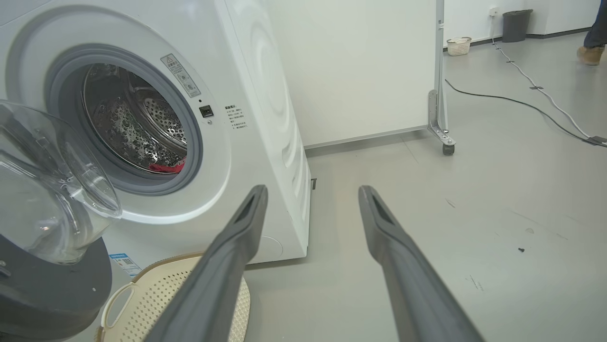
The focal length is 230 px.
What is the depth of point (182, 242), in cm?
62.6
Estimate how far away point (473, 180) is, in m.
0.791
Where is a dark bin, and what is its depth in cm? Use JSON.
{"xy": [517, 17], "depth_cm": 203.5}
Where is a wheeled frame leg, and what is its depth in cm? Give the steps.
Location: (439, 132)
Edge pixels: (428, 98), (448, 154)
Size in pixels = √((448 - 428)² + (154 - 98)²) = 59 px
True size ≈ 25.6 cm
Distance from the camera = focal length · true size / size in pixels = 230 · 25.6 / 59 = 99.8 cm
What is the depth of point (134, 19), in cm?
35.2
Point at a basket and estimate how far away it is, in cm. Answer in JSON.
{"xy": [458, 44], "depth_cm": 212.6}
